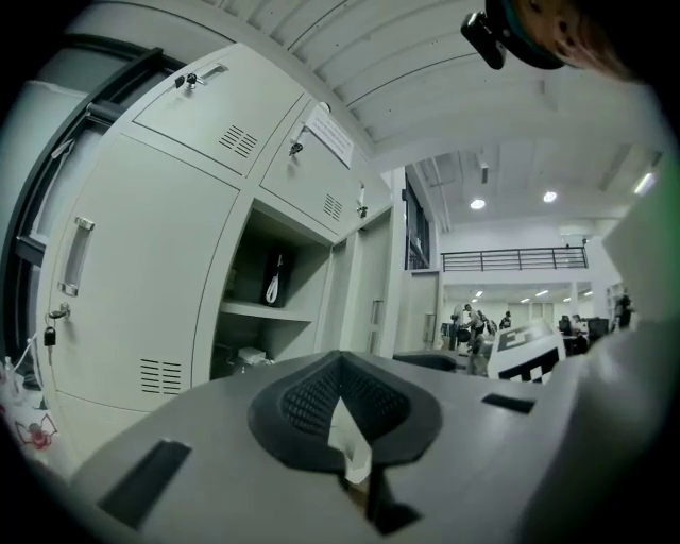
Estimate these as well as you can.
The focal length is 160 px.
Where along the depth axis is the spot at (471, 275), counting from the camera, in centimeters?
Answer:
The spot at (471, 275) sits about 484.9 centimeters away.
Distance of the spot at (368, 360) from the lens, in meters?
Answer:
I'd say 0.091 meters.
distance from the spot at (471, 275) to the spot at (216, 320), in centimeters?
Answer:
682.6 centimeters or so.
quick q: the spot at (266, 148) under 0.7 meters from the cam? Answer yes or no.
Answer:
Yes
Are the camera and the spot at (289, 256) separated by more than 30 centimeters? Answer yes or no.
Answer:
Yes
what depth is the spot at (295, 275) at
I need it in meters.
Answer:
It's 0.556 meters away.
